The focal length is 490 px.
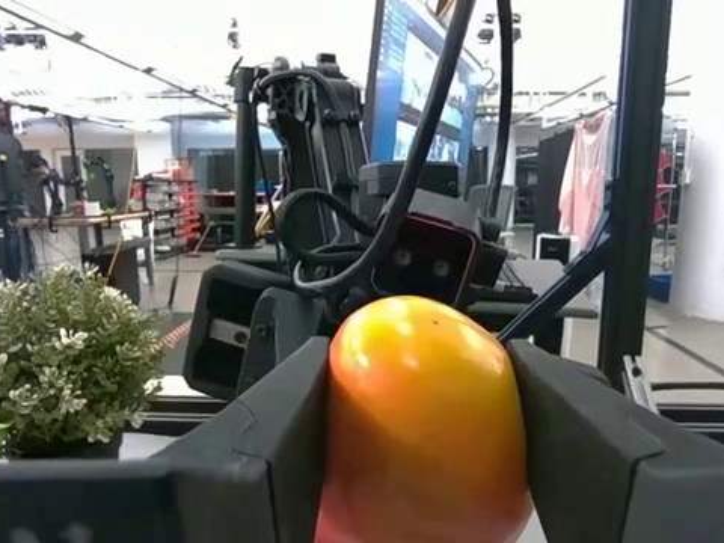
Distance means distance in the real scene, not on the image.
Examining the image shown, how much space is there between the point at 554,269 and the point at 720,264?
309.4 cm

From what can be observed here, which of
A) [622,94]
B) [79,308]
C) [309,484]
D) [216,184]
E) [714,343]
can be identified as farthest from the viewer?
[216,184]

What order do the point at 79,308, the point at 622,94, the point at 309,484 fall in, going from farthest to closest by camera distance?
the point at 622,94
the point at 79,308
the point at 309,484

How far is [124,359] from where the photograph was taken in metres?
0.405

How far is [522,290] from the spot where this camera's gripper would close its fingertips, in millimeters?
854

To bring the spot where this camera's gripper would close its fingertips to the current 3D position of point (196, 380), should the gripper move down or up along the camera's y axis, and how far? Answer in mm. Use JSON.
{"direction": "down", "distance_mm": 34}

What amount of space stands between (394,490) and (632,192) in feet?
1.625

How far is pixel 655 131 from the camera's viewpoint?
1.544ft

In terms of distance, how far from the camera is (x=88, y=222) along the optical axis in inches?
157.38

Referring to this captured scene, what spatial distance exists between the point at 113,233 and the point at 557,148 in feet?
13.343

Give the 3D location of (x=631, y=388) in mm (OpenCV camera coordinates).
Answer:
(280, 122, 497)

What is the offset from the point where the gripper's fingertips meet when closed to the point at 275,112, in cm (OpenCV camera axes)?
(-9.1, -16.4, 33.6)

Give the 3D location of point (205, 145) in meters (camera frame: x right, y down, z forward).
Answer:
(-1.649, -1.331, 5.219)

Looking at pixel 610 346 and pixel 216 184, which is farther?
pixel 216 184

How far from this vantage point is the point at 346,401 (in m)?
0.090

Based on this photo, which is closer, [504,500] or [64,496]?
[64,496]

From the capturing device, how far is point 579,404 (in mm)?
73

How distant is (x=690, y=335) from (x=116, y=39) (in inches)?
209.23

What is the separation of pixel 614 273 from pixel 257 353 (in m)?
0.426

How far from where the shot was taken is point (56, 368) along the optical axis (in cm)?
36.3

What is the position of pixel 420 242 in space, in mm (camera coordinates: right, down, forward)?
(28, -14, 232)

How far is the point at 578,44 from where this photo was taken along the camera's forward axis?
433.6 centimetres

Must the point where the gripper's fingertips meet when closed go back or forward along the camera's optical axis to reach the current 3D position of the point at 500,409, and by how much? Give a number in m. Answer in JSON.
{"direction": "back", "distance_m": 0.021}

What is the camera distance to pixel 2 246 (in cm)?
367.0

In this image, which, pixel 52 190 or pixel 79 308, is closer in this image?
pixel 79 308

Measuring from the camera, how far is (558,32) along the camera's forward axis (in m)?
4.349

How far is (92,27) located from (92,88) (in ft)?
1.837
